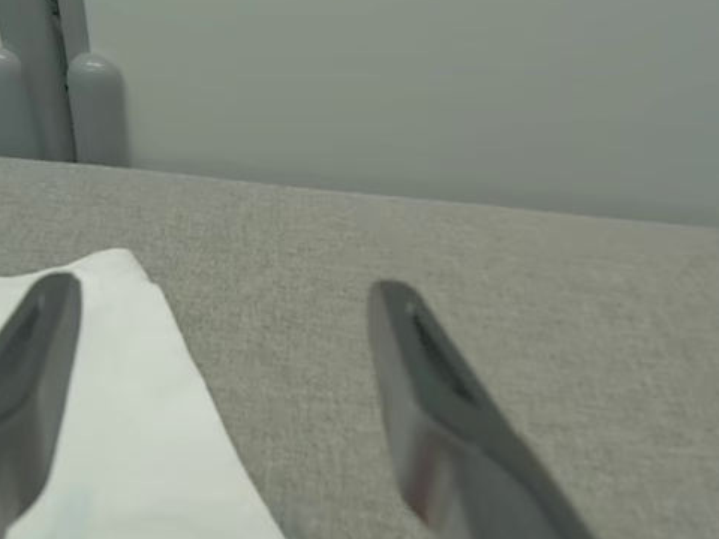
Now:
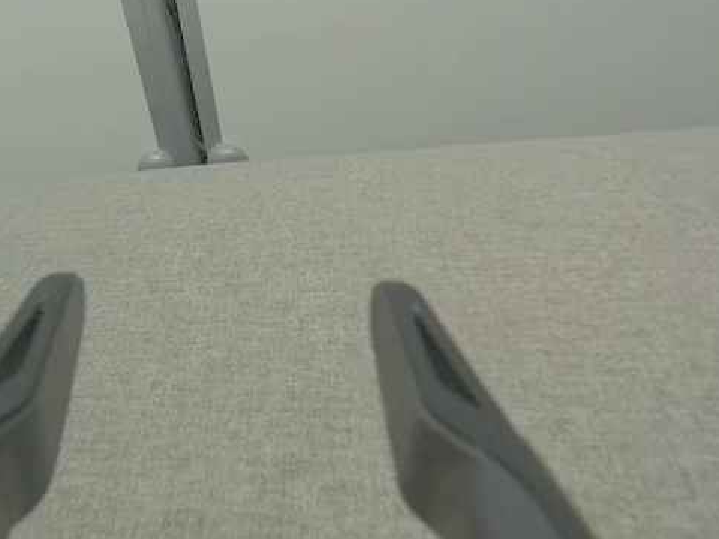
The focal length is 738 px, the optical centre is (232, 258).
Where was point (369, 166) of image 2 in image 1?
[277, 262]
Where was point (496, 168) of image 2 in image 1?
[476, 319]
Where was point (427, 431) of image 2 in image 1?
on the gripper
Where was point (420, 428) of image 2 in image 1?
on the gripper
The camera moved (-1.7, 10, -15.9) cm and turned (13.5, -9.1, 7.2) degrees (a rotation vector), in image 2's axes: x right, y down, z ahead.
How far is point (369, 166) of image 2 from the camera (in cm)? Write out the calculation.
Same point in image 1: (277, 262)
Lens distortion: small
Corrected for the turn = (277, 262) rotated by (-13.5, 9.1, -7.2) degrees = (412, 428)
Disparity in y = 428 - 166 = 262 px
Pixels from centre = 428 - 258 = 170 px
Depth = (focal length * move down - pixels from centre * move ahead) / disparity = (738 * 10 - 170 * (-15.9)) / 262 = (7380 - (-2703)) / 262 = 10083 / 262 = 38.5 cm
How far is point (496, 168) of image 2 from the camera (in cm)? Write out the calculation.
Same point in image 1: (476, 319)
Lens distortion: small
Corrected for the turn = (476, 319) rotated by (-13.5, 9.1, -7.2) degrees = (648, 468)
Disparity in y = 468 - 168 = 300 px
Pixels from centre = 468 - 258 = 210 px
Depth = (focal length * move down - pixels from centre * move ahead) / disparity = (738 * 10 - 210 * (-15.9)) / 300 = (7380 - (-3339)) / 300 = 10719 / 300 = 35.7 cm
